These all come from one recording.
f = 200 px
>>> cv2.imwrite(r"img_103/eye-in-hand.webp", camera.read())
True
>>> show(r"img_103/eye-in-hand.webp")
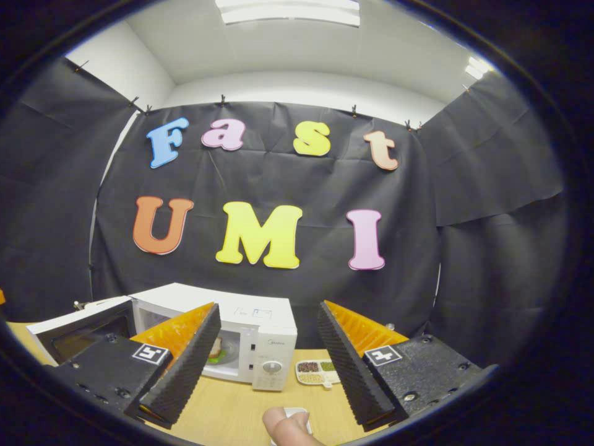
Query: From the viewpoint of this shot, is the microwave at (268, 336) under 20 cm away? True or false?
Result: False
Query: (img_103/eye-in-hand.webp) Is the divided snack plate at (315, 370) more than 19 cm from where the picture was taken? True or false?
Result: True
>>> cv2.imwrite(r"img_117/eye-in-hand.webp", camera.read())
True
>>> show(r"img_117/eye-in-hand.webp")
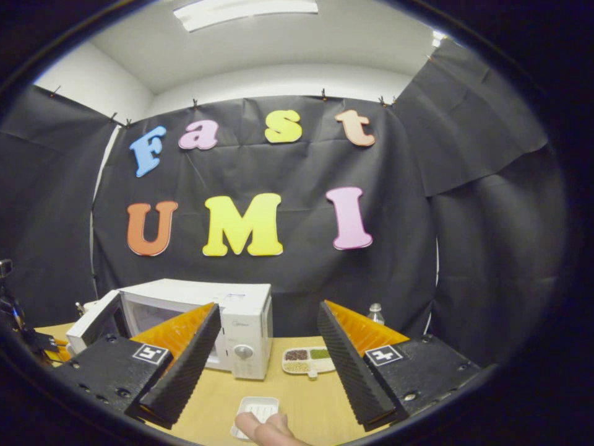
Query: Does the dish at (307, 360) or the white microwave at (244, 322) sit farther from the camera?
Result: The dish
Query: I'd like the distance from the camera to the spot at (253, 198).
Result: About 85.0 cm
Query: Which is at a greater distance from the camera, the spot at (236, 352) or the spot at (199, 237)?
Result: The spot at (199, 237)
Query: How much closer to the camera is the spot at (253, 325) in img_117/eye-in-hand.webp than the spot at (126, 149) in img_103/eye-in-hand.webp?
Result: 34.1 cm
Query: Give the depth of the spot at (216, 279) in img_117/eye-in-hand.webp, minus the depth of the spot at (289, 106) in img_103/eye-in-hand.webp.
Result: -22.7 cm
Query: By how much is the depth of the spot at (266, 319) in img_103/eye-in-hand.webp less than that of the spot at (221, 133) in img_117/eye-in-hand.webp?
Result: 49.5 cm
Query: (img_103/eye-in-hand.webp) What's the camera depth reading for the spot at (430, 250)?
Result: About 79.7 cm
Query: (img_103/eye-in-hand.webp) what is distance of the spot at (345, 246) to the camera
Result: About 82.1 cm
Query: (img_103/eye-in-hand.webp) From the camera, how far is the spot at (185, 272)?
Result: About 70.9 cm
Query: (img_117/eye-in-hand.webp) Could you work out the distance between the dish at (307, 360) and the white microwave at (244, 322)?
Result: About 26.9 cm
